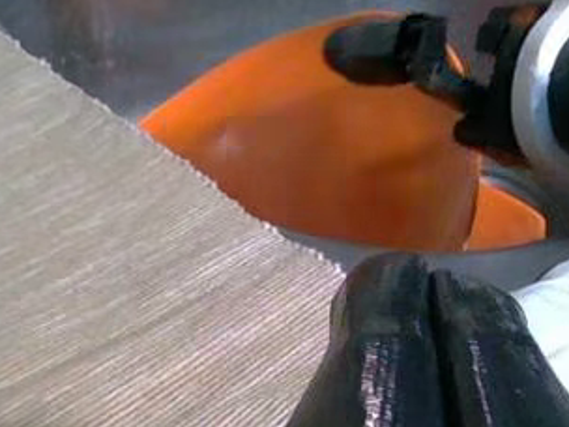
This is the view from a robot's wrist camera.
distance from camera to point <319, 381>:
8 cm
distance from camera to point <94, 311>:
18 cm
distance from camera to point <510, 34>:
29 cm
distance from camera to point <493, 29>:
30 cm
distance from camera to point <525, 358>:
7 cm
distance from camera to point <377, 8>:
64 cm
